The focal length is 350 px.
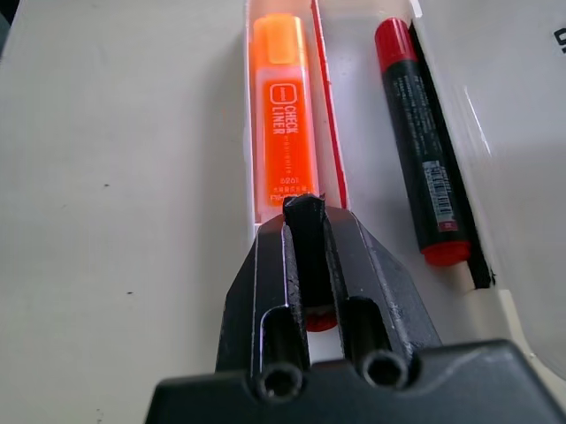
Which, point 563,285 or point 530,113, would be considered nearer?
point 563,285

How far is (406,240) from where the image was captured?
0.463 ft

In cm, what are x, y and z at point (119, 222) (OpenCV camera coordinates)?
(-6.6, 0.4, 14.4)

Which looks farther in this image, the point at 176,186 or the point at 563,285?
the point at 176,186

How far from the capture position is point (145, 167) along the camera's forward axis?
0.154 m

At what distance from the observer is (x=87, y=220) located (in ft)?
0.472

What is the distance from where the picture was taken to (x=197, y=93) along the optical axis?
0.560 ft

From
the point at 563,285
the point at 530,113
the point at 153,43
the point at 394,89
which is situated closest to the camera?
the point at 563,285

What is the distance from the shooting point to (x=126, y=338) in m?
0.126

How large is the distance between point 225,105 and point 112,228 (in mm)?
77

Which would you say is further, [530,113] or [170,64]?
[170,64]

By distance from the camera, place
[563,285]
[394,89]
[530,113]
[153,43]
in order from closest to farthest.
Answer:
1. [563,285]
2. [530,113]
3. [394,89]
4. [153,43]

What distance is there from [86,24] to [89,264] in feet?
0.452

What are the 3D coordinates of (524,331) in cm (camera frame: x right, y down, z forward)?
(8.0, 3.9, 11.1)

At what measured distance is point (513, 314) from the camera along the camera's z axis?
115mm

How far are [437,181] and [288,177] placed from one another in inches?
2.23

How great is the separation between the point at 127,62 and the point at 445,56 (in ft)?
0.510

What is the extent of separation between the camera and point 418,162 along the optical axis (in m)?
0.138

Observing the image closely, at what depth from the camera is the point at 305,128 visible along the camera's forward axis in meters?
0.144

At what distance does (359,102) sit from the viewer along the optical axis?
0.554ft

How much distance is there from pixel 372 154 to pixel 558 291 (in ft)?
0.277

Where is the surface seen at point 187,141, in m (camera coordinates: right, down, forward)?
(-0.041, -0.032, 0.160)

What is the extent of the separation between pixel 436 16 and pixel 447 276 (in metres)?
0.125
